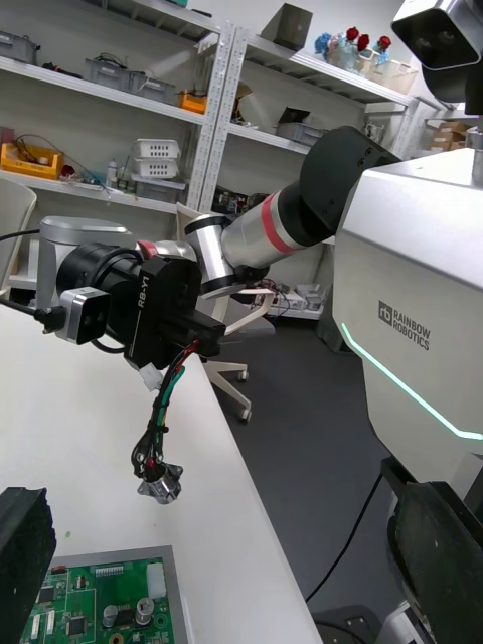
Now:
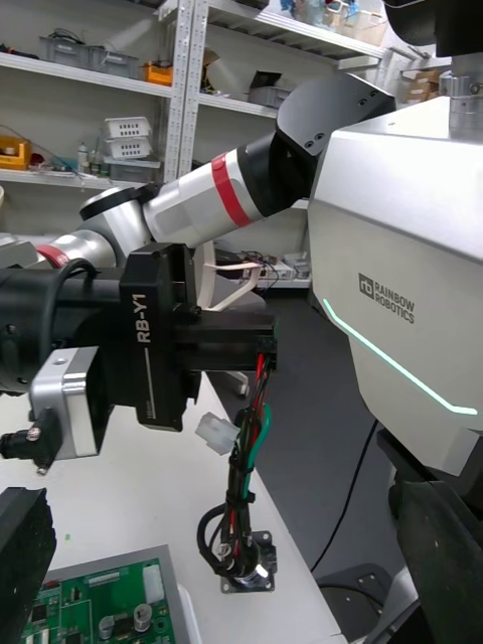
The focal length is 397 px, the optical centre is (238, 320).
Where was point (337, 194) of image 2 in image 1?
[365, 227]
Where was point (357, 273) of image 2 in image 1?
[378, 300]
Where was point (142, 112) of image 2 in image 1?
[173, 135]
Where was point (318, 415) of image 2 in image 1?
[318, 446]
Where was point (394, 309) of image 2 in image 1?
[411, 336]
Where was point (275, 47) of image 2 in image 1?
[306, 87]
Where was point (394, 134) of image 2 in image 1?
[422, 177]
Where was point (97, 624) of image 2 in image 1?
[101, 611]
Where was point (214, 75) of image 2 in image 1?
[245, 108]
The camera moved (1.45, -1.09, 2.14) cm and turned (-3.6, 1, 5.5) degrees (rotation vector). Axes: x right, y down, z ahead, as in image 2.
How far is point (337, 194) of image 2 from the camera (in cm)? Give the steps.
In image 1: (365, 227)
Lens distortion: small
Without the rotation = (365, 227) rotated by (3.6, -1, -5.5) degrees = (349, 189)
Parallax in x = 349 - 337 = 12 px
Pixels from centre = 349 - 238 = 111 px
Depth = (focal length * move right - pixels from centre * move ahead) / parallax = (397 * 1.45 - 111 * 2.14) / 12 = (575.65 - 237.54) / 12 = 338.11 / 12 = 28.2 cm
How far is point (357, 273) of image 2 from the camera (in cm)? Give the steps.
In image 1: (378, 300)
Lens distortion: small
Without the rotation = (378, 300) rotated by (3.6, -1, -5.5) degrees = (367, 262)
Parallax in y = 262 - 273 = -11 px
Pixels from centre = 262 - 320 = -58 px
Depth = (focal length * move down - pixels from centre * move ahead) / parallax = (397 * (-1.09) - (-58) * 2.14) / (-11) = (-432.73 - (-124.12)) / (-11) = -308.61 / (-11) = 28.1 cm
